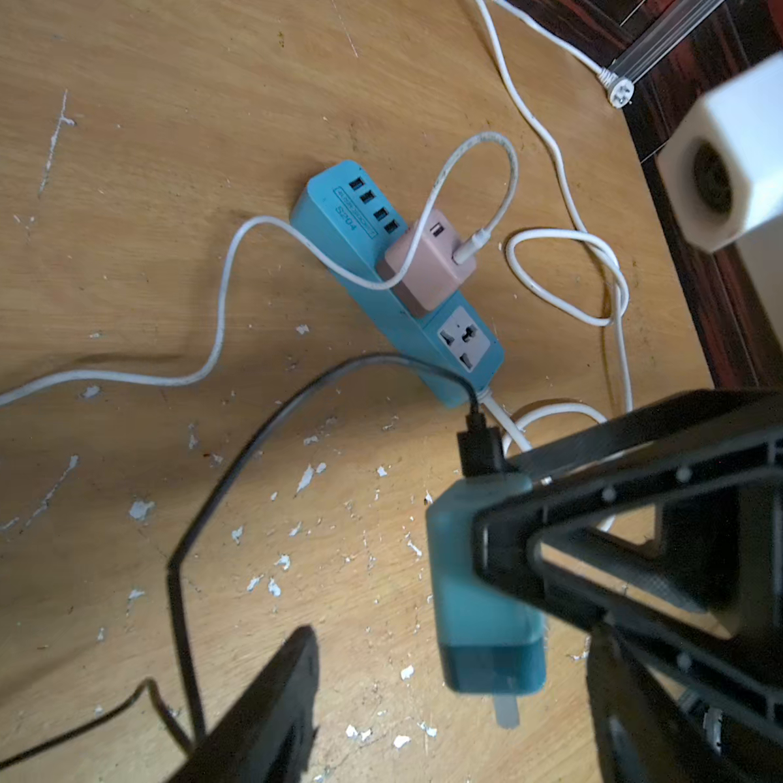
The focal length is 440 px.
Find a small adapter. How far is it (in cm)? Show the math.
Pixel: (435, 278)
Opposite edges: (395, 292), (460, 236)
Size in the image = sqrt((460 - 395)^2 + (292 - 236)^2) = 86 px
True size: about 4.8 cm
Depth = focal length * true size / size in the image = 440 * 4.8 / 86 = 24.6 cm
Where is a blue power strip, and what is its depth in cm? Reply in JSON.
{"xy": [348, 218], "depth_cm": 26.1}
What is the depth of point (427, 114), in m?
0.384
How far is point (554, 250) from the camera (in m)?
0.443
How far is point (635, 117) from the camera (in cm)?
69.6
